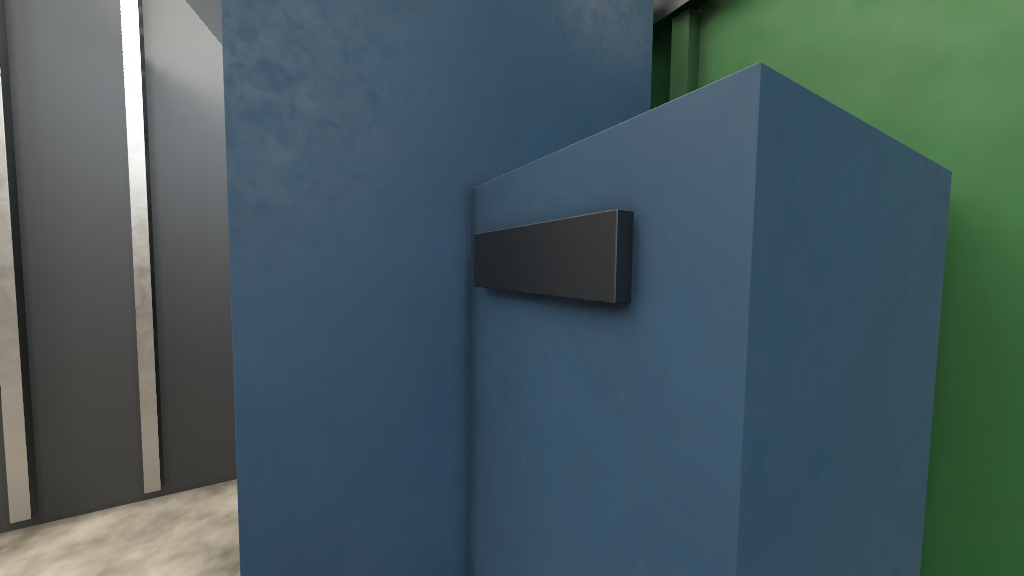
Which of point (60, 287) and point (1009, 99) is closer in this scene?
point (1009, 99)

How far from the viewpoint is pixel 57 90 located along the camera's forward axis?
4.351ft

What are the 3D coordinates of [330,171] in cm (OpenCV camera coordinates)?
(-31.2, -20.0, 62.2)

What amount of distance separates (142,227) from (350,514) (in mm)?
1533

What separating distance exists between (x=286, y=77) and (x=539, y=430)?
68.9cm

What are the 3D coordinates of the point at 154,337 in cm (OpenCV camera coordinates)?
(-145.1, 20.1, 146.9)

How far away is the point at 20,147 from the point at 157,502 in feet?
4.697

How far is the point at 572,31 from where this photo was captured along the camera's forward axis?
863mm

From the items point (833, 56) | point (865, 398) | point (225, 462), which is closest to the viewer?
point (865, 398)

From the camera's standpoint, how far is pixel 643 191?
378mm

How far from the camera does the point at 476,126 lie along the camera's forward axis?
2.469 feet

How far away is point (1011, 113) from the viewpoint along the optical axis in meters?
0.576

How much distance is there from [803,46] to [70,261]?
2424mm

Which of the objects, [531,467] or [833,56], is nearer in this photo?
[531,467]

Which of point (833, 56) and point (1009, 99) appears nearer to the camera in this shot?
point (1009, 99)

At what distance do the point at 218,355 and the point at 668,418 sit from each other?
1.925 meters

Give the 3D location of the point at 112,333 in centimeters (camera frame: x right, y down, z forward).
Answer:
(-158.2, 18.0, 143.3)

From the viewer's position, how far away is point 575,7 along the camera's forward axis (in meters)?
0.864

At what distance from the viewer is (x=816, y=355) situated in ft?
1.187

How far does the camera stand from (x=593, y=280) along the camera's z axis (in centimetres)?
41.0

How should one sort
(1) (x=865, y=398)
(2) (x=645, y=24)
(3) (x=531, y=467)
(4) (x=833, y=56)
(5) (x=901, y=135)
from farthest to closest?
(2) (x=645, y=24)
(4) (x=833, y=56)
(5) (x=901, y=135)
(3) (x=531, y=467)
(1) (x=865, y=398)

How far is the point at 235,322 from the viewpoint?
0.567 meters

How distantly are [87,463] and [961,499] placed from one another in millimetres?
2587
